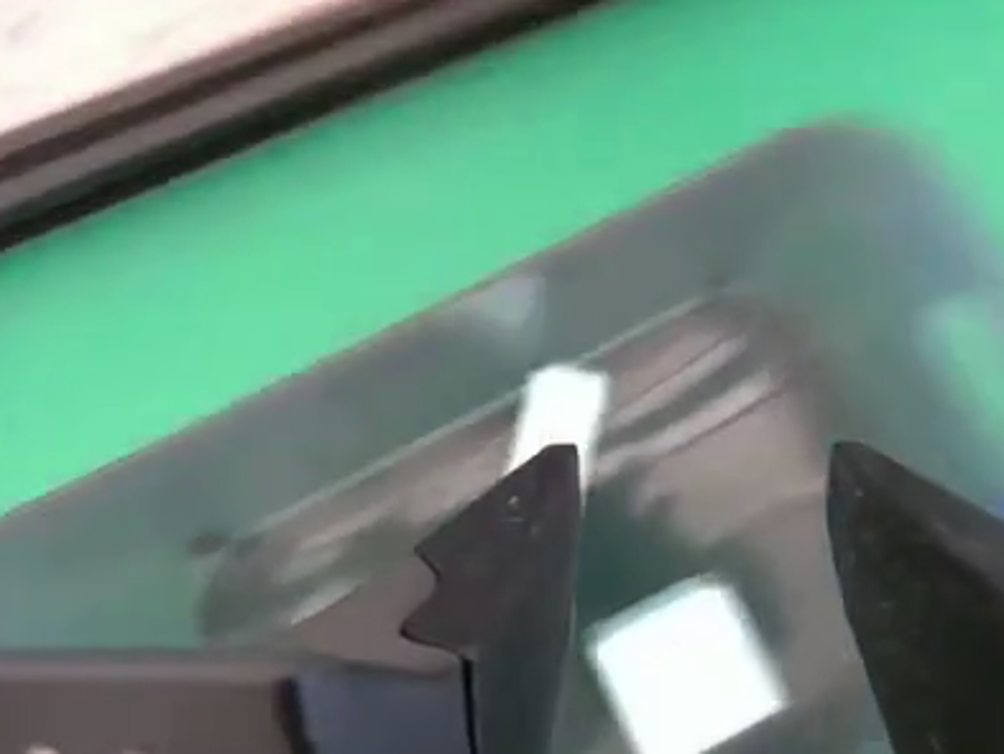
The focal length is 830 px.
How wide is the mint cube, so I know how far to open the claw? About 3.6 cm
What is the distance between the camera and the mint cube? About 17.6 cm
